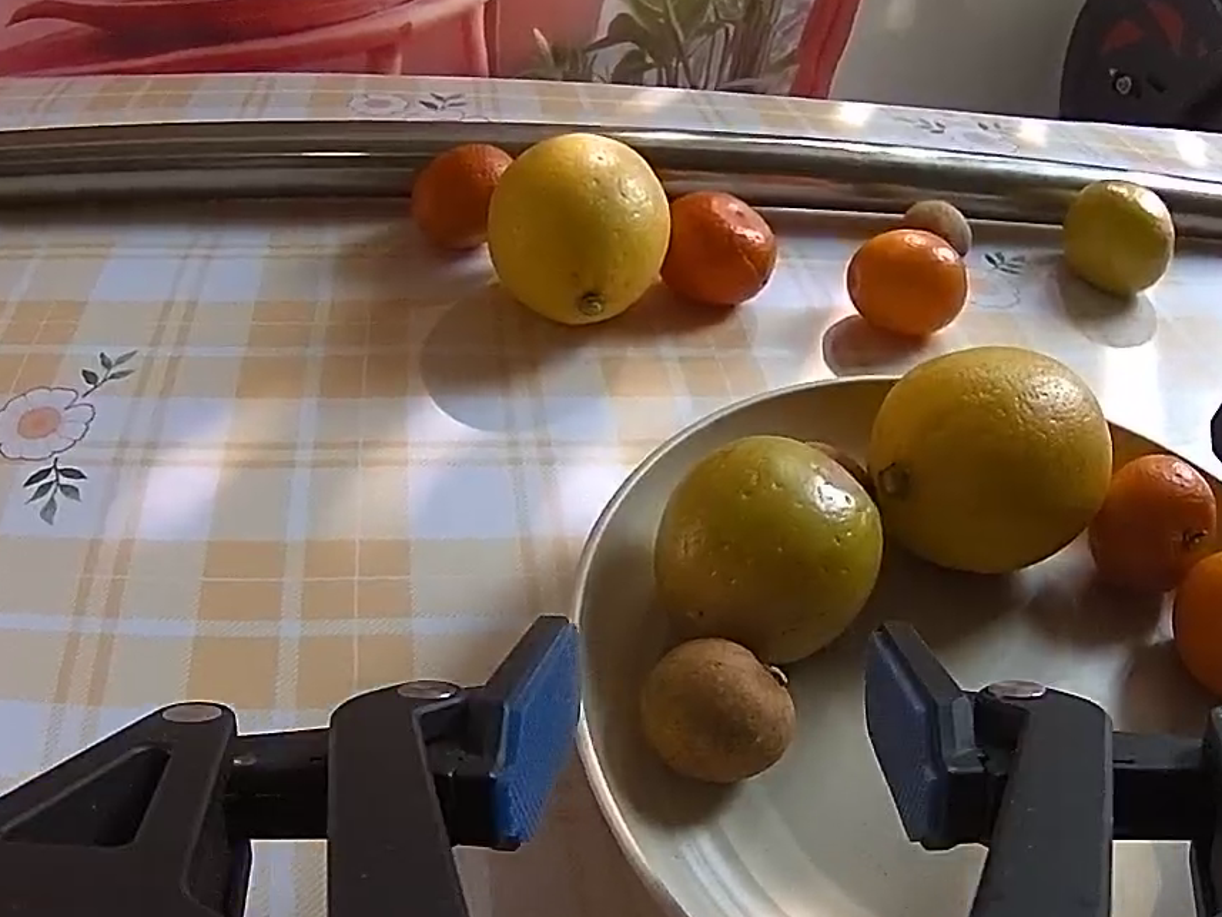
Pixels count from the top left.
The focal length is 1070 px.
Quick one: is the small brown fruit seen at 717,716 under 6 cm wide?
Yep
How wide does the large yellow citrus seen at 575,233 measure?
To fit around the large yellow citrus seen at 575,233, the fingers should spread 5.2 cm.
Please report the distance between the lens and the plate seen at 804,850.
Along the camera's viewing axis, the plate seen at 804,850 is 18.9 cm out.
